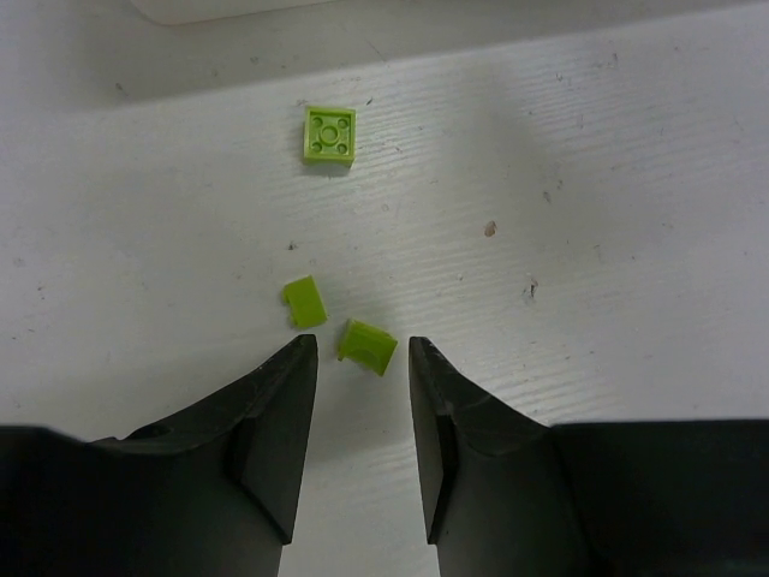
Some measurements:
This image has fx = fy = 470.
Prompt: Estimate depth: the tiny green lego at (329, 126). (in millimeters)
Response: Its depth is about 149 millimeters.

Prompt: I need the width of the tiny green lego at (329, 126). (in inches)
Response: My estimate is 0.6 inches.

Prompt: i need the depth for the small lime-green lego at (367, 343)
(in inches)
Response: Estimated at 5.9 inches.

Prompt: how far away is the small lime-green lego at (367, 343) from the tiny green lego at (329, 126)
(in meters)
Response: Straight line: 0.070 meters.

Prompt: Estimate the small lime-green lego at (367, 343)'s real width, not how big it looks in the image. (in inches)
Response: I'd say 0.6 inches.

